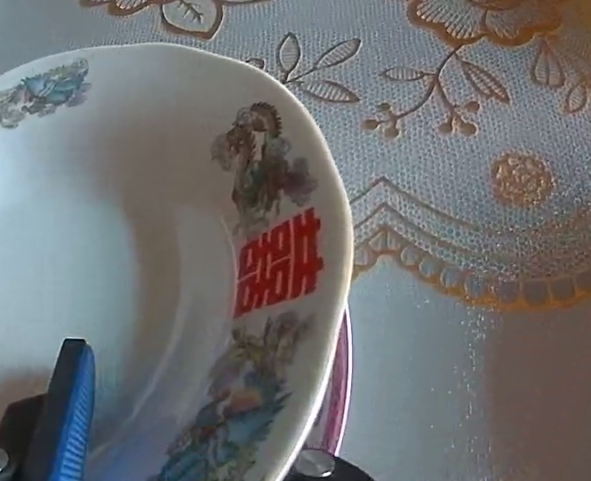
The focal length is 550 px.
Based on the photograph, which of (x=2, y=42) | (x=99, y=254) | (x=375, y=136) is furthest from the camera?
(x=2, y=42)

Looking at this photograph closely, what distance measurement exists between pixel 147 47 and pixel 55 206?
0.204 feet

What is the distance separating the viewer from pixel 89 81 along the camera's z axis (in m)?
0.17

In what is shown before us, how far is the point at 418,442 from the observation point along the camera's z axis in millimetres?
145

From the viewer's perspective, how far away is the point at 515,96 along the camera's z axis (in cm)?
19.1

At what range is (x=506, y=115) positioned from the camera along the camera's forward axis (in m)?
0.19

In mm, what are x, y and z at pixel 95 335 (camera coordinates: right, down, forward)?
(-57, 28, 149)

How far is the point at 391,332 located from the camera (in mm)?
160

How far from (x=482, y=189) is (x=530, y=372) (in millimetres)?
61

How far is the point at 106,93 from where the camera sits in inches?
6.61

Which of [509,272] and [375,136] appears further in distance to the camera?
[375,136]

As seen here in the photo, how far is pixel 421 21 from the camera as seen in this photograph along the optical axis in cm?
21.2

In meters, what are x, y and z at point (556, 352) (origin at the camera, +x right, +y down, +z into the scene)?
(0.081, 0.033, 0.150)

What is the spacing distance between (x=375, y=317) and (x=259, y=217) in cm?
5.1

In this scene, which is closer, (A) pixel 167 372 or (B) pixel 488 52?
(A) pixel 167 372

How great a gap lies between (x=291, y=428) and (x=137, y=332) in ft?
0.24

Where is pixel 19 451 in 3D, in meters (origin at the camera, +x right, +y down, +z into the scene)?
(-0.045, 0.037, 0.079)

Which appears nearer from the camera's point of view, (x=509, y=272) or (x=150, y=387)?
(x=150, y=387)

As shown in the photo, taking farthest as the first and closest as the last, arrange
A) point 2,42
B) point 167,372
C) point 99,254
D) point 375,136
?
point 2,42, point 375,136, point 99,254, point 167,372

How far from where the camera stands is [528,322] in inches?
6.14

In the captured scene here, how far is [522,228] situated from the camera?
6.64 inches

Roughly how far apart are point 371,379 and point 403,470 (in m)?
0.03

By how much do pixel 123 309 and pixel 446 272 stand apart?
3.86 inches
